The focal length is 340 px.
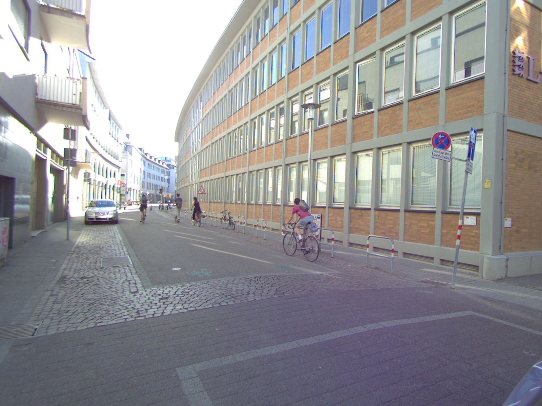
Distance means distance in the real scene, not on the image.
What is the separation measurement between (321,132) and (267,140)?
5589mm

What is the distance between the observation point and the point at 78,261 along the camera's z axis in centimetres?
821

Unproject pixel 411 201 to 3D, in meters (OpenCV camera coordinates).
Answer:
(4.22, -0.06, 10.06)

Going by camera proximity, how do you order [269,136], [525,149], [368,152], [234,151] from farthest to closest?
[234,151] > [269,136] > [368,152] > [525,149]

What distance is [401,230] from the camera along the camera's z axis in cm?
1019

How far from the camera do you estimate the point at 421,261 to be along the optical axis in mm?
9376

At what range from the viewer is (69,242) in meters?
11.3

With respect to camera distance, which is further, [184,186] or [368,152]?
[184,186]

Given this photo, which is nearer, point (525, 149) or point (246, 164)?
point (525, 149)

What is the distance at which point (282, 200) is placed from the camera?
17009mm

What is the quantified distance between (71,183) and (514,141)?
26815mm

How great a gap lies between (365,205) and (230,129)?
15872 mm

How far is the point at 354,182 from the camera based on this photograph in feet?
40.5

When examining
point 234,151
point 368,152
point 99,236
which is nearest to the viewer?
point 368,152

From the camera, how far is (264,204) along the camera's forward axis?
19.1 metres

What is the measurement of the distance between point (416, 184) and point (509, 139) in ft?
8.44

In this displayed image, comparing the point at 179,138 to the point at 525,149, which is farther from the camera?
the point at 179,138

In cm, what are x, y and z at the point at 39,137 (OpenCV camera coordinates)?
(-869, -238, 1270)

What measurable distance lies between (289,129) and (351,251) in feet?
26.0

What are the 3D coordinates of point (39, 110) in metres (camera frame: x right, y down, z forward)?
(-8.08, -3.11, 11.76)

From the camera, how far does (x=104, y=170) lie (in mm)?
55914

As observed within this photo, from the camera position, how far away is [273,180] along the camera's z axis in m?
18.1

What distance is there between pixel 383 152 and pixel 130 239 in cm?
927
